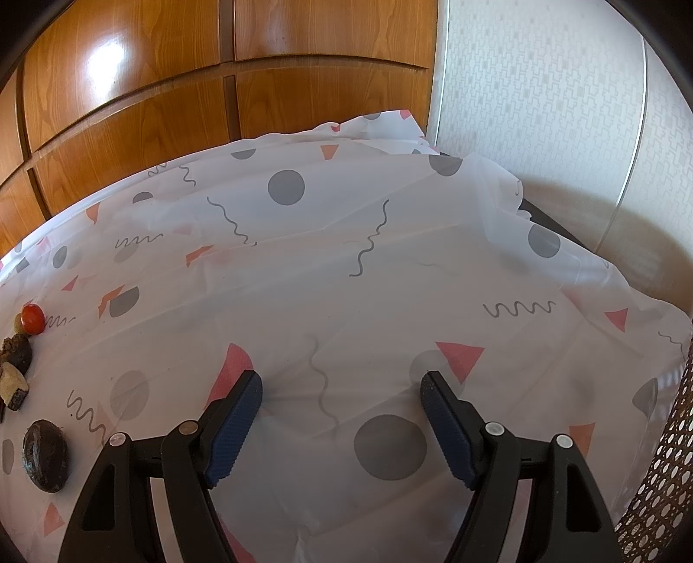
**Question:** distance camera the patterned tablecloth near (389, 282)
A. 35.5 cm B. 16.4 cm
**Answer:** B

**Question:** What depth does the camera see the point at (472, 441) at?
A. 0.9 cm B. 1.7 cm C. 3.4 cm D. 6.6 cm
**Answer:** D

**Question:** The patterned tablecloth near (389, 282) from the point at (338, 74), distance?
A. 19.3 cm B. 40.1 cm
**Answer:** B

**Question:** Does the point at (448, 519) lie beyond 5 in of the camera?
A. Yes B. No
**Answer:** B

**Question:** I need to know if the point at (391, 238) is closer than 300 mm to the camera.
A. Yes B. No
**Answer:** A

